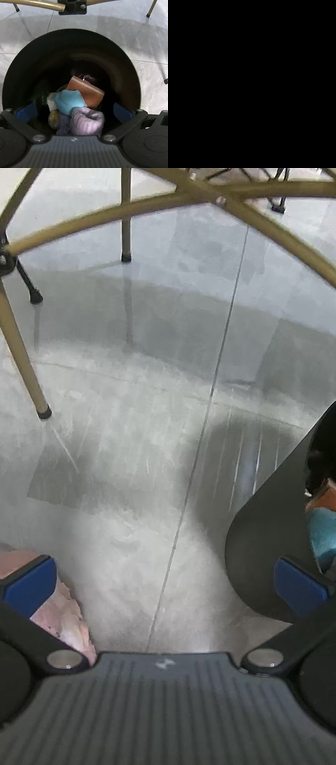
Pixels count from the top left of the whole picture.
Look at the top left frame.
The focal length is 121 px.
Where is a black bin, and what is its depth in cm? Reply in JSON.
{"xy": [17, 61], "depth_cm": 19.1}
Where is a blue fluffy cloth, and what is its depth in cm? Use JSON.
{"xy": [68, 101], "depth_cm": 27.9}
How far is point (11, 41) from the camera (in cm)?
53.9
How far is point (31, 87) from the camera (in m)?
0.26
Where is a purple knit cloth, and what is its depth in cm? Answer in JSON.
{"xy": [87, 121], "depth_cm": 21.5}
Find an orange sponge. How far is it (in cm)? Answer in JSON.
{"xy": [86, 92], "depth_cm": 31.1}
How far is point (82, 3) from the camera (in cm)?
16.8
